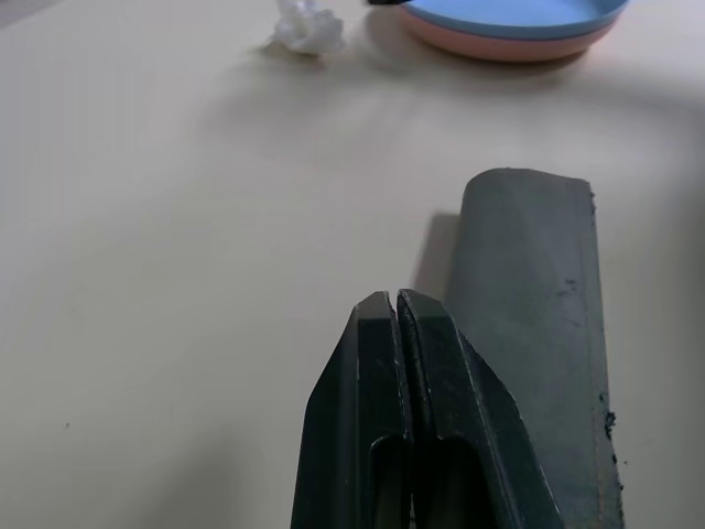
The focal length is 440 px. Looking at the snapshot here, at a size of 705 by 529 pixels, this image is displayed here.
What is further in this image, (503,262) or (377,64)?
(377,64)

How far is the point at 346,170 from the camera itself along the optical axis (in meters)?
0.244

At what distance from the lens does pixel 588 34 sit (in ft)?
1.006

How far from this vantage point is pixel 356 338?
7.3 centimetres

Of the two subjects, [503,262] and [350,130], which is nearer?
[503,262]

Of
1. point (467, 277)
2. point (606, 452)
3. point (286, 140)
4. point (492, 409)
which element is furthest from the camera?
point (286, 140)

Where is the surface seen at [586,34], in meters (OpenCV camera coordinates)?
(0.165, -0.164, 0.306)

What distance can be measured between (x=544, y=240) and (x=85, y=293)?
19.2 centimetres

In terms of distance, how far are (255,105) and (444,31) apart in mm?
147

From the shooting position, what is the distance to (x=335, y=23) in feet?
1.061

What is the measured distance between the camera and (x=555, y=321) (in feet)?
0.467

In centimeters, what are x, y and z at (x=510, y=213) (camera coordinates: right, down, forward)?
(6.3, -2.1, 17.6)

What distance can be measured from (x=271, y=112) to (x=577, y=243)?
202 millimetres

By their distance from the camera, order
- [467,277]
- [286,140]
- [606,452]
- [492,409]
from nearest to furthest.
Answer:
[492,409], [606,452], [467,277], [286,140]

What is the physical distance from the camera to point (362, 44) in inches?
13.33

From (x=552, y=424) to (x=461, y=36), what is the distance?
0.281m

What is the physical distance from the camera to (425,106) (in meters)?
0.285

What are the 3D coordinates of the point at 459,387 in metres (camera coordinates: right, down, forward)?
(0.016, 0.018, 0.063)

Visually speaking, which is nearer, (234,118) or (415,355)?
(415,355)

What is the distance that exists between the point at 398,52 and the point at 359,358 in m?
0.317

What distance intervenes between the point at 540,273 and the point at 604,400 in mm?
48

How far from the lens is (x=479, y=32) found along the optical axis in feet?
0.988

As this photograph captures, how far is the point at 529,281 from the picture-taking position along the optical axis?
153 millimetres
